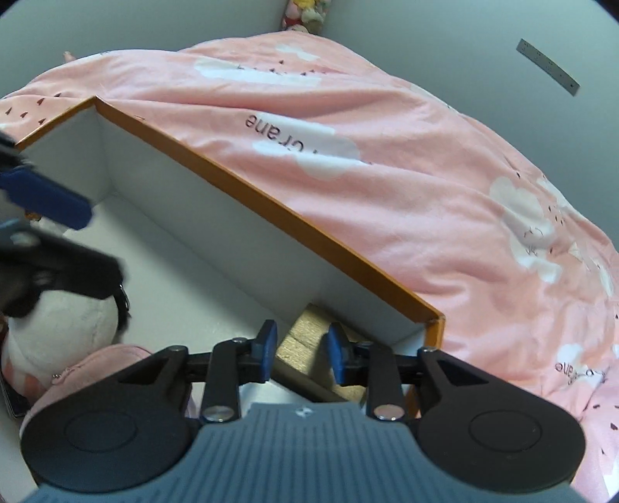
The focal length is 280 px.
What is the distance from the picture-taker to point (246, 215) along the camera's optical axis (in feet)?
0.515

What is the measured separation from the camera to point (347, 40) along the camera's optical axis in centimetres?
150.1

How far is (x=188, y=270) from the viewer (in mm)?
227

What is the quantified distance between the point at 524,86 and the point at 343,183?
1666mm

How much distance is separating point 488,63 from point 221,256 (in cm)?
179.7

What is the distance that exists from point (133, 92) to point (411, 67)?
5.580ft

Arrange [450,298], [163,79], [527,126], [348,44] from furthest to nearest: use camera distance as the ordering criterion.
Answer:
[348,44] → [527,126] → [163,79] → [450,298]

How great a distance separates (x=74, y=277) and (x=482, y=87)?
73.89 inches

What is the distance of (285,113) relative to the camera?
0.341m

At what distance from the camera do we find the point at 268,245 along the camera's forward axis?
0.165m

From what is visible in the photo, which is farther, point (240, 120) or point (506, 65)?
point (506, 65)

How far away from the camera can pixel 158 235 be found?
235 millimetres

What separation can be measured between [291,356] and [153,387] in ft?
0.337

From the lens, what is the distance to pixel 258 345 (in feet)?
0.333

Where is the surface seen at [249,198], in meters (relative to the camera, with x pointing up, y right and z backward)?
(0.032, -0.028, -0.146)

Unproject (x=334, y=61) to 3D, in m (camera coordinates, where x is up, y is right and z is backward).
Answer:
(0.523, 0.079, -0.632)

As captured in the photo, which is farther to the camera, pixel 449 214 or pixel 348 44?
pixel 348 44

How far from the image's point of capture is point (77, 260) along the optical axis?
0.241 ft

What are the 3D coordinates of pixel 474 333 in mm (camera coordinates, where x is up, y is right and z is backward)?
(-72, 166, -243)

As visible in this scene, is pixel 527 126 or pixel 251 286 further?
pixel 527 126

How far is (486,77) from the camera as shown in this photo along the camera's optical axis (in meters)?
1.162

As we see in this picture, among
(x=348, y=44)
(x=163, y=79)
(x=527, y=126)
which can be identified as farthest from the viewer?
(x=348, y=44)

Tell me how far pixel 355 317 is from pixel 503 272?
23.2cm
